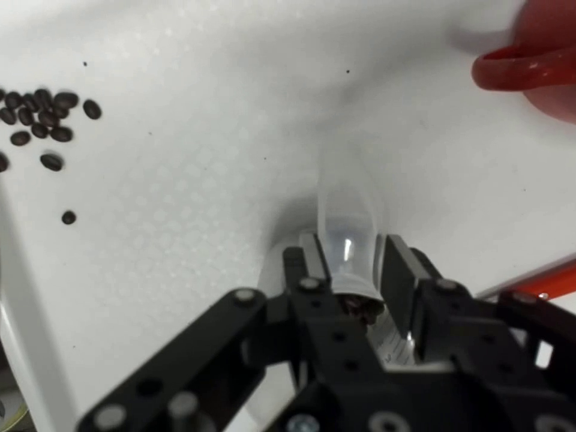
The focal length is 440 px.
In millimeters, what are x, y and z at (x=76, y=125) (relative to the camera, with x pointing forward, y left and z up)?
(244, 120, 51)

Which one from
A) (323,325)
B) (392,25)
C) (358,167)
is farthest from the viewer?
(358,167)

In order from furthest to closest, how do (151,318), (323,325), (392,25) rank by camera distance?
1. (151,318)
2. (392,25)
3. (323,325)

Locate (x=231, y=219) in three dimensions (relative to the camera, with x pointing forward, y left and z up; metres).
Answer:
(0.266, 0.035, -0.002)

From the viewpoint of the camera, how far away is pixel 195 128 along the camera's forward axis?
0.804 feet

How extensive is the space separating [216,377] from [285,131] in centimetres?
17.0

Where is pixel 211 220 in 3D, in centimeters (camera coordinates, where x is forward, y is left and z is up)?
(26.7, 4.7, -0.3)

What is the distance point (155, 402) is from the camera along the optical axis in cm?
8.4

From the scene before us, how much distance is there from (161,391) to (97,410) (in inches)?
0.48

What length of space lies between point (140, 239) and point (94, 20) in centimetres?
12.6

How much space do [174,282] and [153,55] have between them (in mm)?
139

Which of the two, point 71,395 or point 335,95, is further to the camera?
point 71,395

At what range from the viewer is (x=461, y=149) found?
25.2 cm

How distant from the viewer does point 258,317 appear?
0.374 feet

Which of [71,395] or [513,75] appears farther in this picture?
[71,395]

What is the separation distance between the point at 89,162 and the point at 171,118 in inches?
2.23

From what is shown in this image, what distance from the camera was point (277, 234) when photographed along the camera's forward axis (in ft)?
0.89

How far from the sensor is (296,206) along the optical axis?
264mm

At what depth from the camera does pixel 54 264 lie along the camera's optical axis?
27.7 cm

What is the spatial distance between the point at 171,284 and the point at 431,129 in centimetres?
18.4

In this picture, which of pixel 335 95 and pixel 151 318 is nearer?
pixel 335 95

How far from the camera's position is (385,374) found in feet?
0.29

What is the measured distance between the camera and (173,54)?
23.0cm
